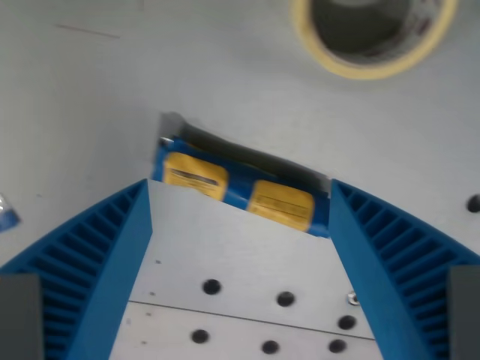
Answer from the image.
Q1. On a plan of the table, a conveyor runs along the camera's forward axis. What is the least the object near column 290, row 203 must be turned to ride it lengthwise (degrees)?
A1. ~70°

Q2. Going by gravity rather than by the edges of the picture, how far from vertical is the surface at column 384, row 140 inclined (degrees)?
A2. ~90°

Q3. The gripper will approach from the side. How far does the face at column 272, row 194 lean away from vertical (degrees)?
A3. ~54°

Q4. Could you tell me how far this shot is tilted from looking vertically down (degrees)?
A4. ~24°

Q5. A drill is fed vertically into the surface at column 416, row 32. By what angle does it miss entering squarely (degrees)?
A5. ~89°

